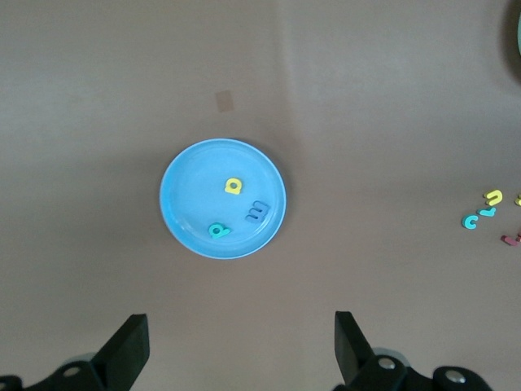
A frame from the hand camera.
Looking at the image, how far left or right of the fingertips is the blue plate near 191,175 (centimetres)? left 10.4 centimetres
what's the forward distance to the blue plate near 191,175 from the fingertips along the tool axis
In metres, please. 0.346 metres
